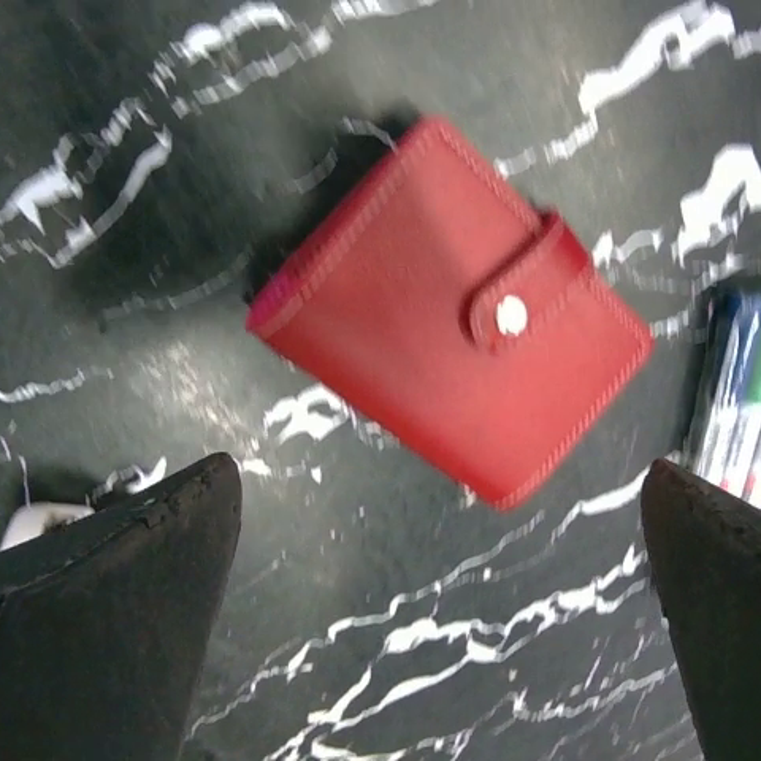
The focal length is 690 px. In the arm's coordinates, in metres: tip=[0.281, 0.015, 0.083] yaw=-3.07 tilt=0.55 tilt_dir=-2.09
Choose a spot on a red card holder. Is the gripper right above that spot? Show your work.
Red card holder: at (439, 305)
Spot straight below the gripper: (384, 381)
Error right in the picture ≈ 0.017 m
Error up in the picture ≈ 0.021 m
Picture right, in the arm's axes = (cos(yaw), sin(yaw)) = (cos(-3.07), sin(-3.07)) = (-0.997, -0.072)
Picture up, in the arm's axes = (-sin(yaw), cos(yaw)) = (0.072, -0.997)
Move = error right · picture right + error up · picture up = 0.017 · (-0.997, -0.072) + 0.021 · (0.072, -0.997) = (-0.015, -0.022) m
Target = tip + move = (0.281, 0.015) + (-0.015, -0.022) = (0.266, -0.007) m
Distance to move = √((-0.015)² + (-0.022)²) = 0.027 m
Lined up (within 0.02 m)? 0.027 ≥ 0.02, so no
